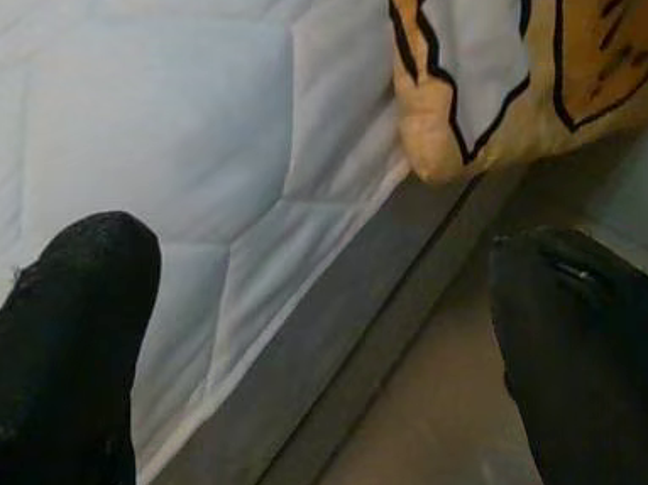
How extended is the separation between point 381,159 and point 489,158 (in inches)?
2.53

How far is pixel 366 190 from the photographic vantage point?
35.2 cm

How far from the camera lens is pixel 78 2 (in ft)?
0.98

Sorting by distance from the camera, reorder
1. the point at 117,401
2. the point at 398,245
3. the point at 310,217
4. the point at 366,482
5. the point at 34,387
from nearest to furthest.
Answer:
1. the point at 34,387
2. the point at 117,401
3. the point at 310,217
4. the point at 398,245
5. the point at 366,482

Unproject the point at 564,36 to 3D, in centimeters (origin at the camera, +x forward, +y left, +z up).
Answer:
(38.8, -13.3, 11.5)

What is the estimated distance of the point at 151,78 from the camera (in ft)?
0.95

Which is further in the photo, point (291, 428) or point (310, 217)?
point (291, 428)

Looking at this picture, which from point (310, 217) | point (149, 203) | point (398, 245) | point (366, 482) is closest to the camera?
point (149, 203)

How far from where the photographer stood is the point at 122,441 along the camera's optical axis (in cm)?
8.7

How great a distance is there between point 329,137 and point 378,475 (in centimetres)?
58.7

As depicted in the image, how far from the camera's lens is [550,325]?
87 millimetres

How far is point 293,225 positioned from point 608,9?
23.1cm

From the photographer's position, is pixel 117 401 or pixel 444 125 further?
pixel 444 125

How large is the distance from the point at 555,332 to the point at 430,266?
1.711 feet

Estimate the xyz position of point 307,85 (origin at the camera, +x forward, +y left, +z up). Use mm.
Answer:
(312, 8, 72)

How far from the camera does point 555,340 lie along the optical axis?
0.09m

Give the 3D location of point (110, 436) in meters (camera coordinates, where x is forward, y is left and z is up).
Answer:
(0.082, 0.026, -0.023)

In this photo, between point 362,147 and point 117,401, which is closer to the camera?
point 117,401

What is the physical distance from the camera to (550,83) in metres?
0.40

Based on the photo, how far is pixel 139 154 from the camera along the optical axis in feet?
0.93

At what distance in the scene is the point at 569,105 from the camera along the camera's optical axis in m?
0.43

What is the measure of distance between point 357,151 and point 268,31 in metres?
0.07

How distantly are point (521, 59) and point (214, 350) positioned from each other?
0.22 meters
